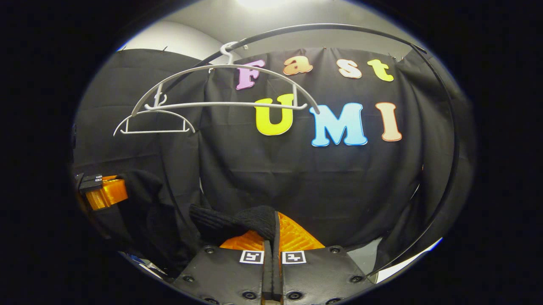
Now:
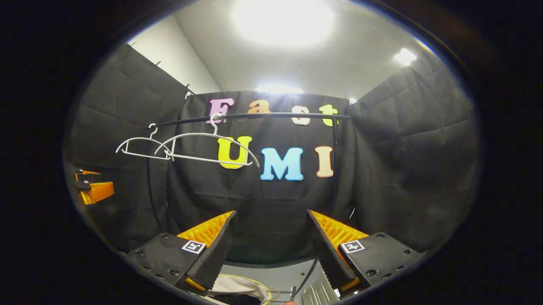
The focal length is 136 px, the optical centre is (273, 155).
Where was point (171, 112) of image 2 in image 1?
[195, 87]
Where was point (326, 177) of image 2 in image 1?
[393, 142]
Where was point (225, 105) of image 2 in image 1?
[256, 67]
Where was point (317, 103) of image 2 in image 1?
[363, 58]
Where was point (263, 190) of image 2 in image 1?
[316, 160]
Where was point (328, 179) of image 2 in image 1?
[395, 144]
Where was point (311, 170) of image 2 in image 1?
[375, 131]
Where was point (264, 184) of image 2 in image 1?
[317, 153]
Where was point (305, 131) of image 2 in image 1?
[359, 85]
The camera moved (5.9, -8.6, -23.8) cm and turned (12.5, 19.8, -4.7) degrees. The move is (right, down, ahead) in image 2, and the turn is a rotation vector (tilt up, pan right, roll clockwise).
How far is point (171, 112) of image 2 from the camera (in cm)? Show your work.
Same point in image 1: (195, 87)
Lens distortion: too large to triangulate
Estimated depth ≈ 102.8 cm
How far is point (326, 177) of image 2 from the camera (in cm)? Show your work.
Same point in image 1: (393, 142)
Lens distortion: too large to triangulate
Estimated depth ≈ 106.0 cm
